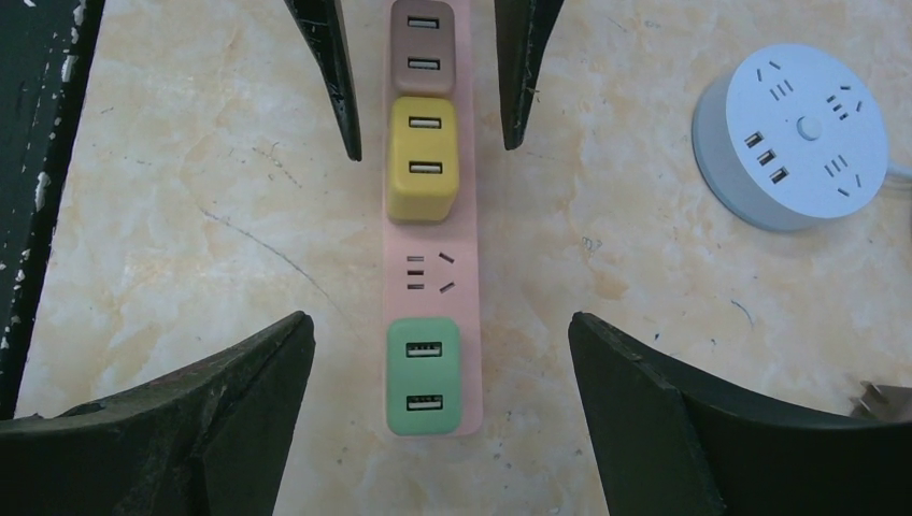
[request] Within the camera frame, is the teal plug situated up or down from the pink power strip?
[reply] down
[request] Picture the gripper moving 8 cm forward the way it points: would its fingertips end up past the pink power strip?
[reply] Yes.
